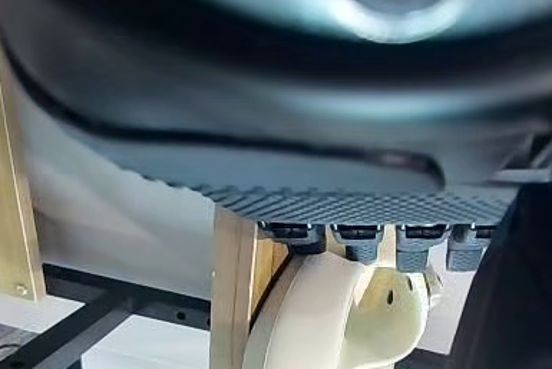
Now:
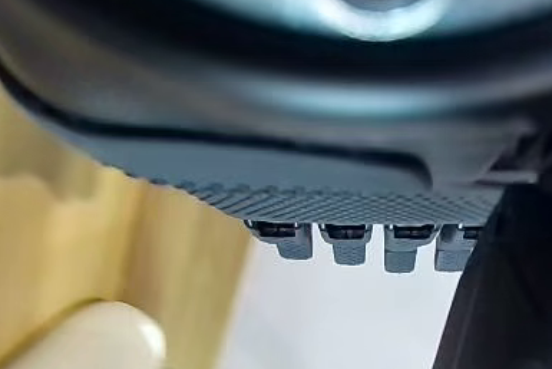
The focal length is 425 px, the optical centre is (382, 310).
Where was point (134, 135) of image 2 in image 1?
on the gripper
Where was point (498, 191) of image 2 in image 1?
on the gripper
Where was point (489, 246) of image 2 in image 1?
on the gripper
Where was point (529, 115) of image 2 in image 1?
on the gripper
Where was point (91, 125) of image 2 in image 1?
on the gripper
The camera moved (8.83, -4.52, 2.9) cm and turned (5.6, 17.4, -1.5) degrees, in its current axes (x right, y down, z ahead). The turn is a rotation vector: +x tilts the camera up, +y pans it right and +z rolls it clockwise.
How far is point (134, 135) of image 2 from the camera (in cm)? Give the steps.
Match in image 1: it moves with the camera, so can't triangulate
Depth by eye ≈ 5.3 cm
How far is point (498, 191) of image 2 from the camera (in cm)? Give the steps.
Match in image 1: it moves with the camera, so can't triangulate
Depth by eye ≈ 5.7 cm
